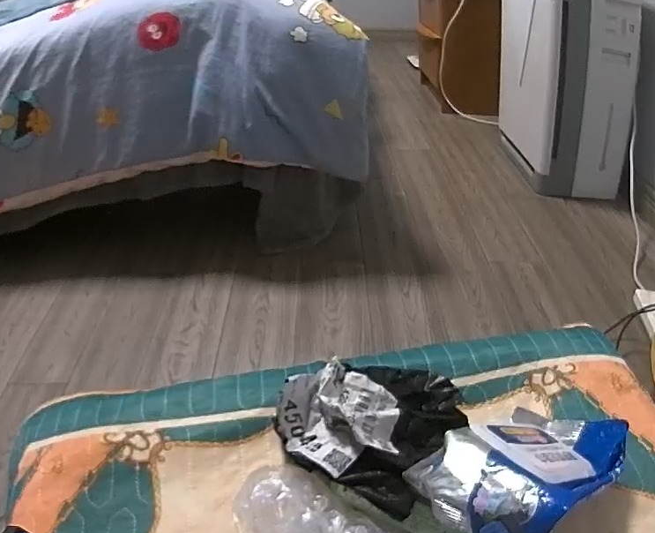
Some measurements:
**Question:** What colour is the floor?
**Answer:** Greyish brown

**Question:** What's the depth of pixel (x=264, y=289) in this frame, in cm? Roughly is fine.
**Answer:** 95cm.

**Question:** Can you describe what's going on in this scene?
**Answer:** This is a bedroom with a wood-look floor, a bed with a cartoon-patterned cover, and a tall white and grey appliance near the wall. In the foreground, a few crumpled plastic packages lie on a patterned padded surface.

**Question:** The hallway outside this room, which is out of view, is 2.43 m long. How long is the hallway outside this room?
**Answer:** 2.43 m

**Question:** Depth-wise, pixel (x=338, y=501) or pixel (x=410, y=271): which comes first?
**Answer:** Pixel (x=338, y=501).

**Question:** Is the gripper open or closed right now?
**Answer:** Can't tell; it isn't clearly visible.

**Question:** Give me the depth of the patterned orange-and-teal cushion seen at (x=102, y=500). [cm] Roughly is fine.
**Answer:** 33cm.

